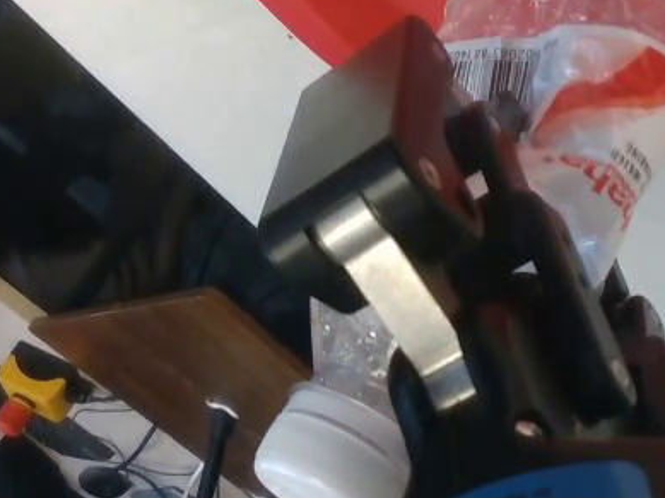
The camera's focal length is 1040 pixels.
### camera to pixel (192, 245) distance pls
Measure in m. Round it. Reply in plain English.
Pixel (192, 245) lies at roughly 1.79 m from the camera.

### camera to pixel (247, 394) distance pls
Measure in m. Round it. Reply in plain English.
Pixel (247, 394) lies at roughly 1.01 m from the camera.

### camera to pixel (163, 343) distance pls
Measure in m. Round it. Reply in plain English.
Pixel (163, 343) lies at roughly 1.00 m from the camera.

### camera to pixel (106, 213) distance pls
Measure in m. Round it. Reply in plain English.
Pixel (106, 213) lies at roughly 1.80 m from the camera.

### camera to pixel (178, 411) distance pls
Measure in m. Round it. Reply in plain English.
Pixel (178, 411) lies at roughly 1.15 m from the camera.

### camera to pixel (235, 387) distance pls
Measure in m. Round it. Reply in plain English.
Pixel (235, 387) lies at roughly 1.01 m from the camera.

